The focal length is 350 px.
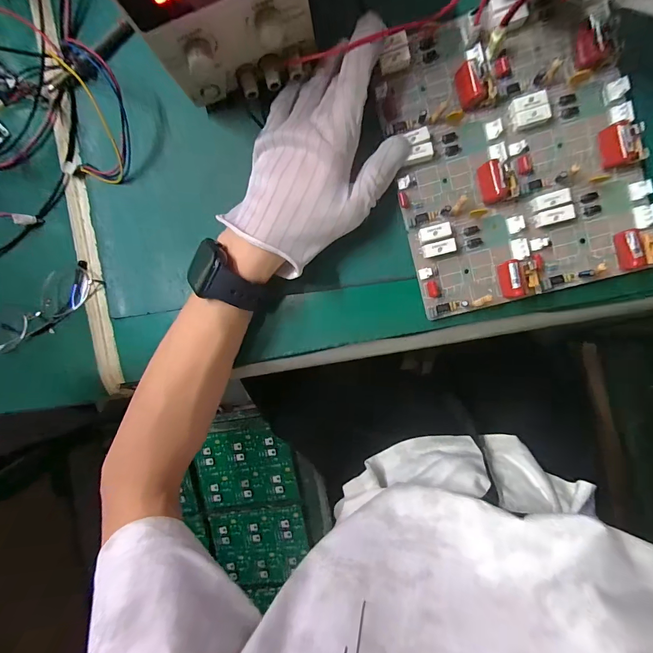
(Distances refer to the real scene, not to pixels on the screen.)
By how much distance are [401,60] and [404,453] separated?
401 mm

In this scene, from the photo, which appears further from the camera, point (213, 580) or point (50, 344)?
point (50, 344)

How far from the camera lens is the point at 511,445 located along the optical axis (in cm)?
41.9

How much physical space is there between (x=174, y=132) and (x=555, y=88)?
1.000 ft

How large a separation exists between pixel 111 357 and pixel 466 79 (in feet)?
1.244

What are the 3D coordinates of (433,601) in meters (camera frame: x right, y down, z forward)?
(0.084, 0.218, 0.274)

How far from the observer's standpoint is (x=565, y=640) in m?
0.228

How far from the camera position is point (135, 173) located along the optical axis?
0.301 m

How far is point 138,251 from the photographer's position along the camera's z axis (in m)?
0.307

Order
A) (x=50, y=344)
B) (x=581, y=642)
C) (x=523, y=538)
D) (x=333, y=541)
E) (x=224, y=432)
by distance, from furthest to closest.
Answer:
1. (x=224, y=432)
2. (x=50, y=344)
3. (x=333, y=541)
4. (x=523, y=538)
5. (x=581, y=642)

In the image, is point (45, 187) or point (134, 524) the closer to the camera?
point (134, 524)

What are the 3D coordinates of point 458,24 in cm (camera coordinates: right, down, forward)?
(9.8, -22.7, 27.7)

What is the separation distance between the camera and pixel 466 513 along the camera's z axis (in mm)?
319

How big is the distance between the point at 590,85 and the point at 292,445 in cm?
74.1

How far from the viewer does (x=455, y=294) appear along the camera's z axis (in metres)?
0.283

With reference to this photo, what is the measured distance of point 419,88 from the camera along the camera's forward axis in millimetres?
281

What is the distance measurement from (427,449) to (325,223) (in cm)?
32.0

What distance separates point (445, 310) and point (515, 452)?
24.1 centimetres

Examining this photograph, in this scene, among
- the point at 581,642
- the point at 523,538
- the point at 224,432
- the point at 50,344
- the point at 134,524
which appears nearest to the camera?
the point at 581,642

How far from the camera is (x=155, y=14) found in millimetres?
207

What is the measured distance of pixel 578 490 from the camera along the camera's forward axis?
15.28 inches

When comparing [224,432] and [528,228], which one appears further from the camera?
[224,432]

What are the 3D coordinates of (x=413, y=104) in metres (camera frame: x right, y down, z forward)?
(0.067, -0.171, 0.281)
